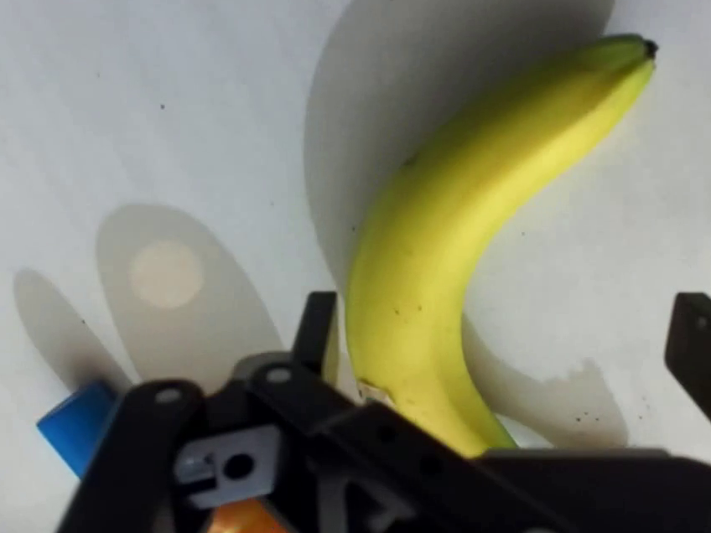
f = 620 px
The banana located at (423, 264) and the point at (254, 478) differ in depth, and the closer of them is the point at (254, 478).
Along the camera's viewing axis, the point at (208, 130) is 23.7 centimeters out.
The camera is separated from the point at (138, 531) by 8.1 centimeters.
The actual distance between the banana located at (423, 264) and the point at (309, 163) is close to 6.3 centimeters.
The estimated depth of the point at (188, 444) from the camera is 10.1 centimeters.
The distance between the lens and the point at (247, 11) is 21.9 centimeters.
Measured from the camera, the point at (518, 199) is 19.1 centimeters away.
The depth at the point at (309, 163) is 23.4 centimeters.
